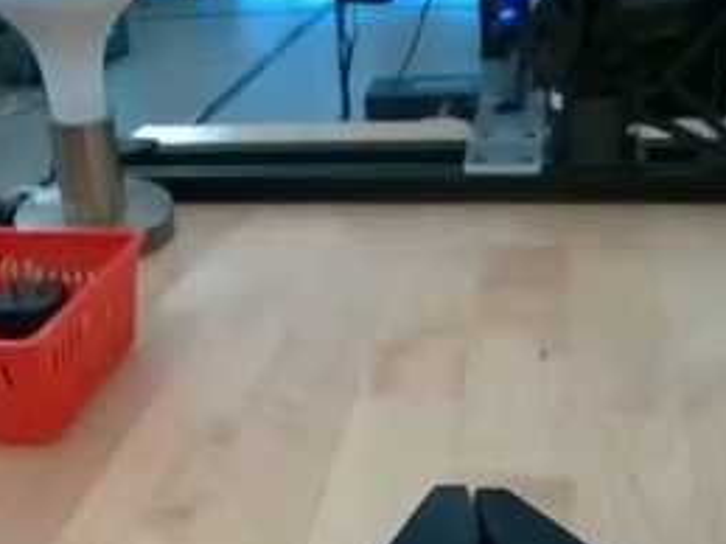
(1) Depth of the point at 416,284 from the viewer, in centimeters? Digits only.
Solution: 49.8
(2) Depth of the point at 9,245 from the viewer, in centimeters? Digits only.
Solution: 45.7
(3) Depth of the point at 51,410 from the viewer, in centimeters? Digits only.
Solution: 38.0
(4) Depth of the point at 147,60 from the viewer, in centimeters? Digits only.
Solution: 424.2
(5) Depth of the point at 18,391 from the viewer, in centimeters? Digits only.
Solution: 36.7
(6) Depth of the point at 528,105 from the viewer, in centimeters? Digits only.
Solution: 71.1
